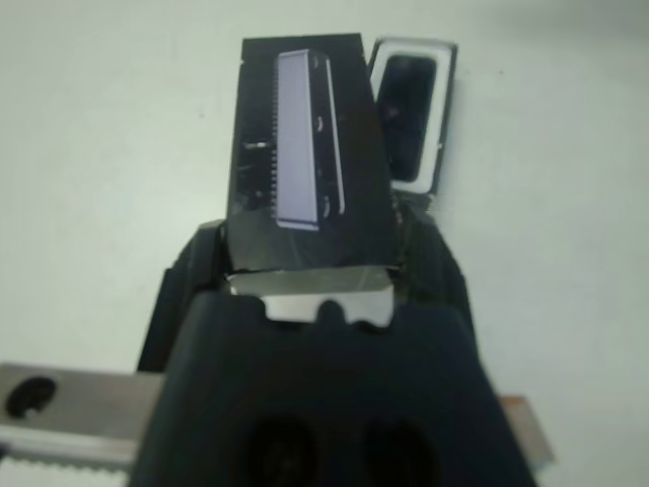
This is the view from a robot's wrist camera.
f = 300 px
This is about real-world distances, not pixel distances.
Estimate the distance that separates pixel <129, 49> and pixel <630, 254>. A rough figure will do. 36 cm
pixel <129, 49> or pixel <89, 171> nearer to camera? pixel <89, 171>
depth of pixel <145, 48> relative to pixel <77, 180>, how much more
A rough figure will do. 4 cm
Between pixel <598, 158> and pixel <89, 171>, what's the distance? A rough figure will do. 31 cm
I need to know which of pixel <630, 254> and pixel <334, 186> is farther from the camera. pixel <630, 254>
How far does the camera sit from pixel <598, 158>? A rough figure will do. 16 cm
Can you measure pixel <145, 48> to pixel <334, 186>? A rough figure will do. 24 cm
